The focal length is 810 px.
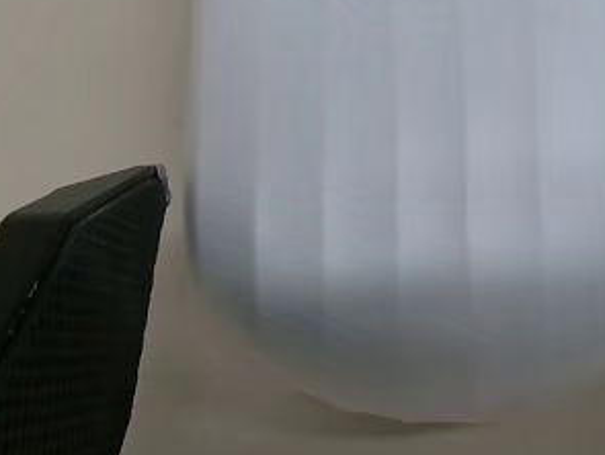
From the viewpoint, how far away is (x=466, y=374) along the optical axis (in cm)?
8.7

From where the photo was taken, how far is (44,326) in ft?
0.23

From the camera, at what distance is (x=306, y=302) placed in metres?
0.09

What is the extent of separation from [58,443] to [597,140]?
0.06m

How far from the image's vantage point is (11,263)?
7.2 cm

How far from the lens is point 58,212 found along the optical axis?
0.264 feet

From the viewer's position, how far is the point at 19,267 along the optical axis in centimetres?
7.1

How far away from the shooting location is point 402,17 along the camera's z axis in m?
0.09

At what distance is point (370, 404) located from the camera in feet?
0.30

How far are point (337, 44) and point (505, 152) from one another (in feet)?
0.07

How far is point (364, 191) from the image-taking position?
0.284 feet

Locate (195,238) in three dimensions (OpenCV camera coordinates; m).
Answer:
(-0.012, 0.001, 0.094)

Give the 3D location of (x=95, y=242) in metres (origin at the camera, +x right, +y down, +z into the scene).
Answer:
(-0.020, 0.001, 0.081)

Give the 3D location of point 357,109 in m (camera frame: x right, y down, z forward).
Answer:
(0.006, -0.013, 0.089)

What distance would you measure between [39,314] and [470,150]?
46 mm

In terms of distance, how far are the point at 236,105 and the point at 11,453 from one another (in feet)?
0.15
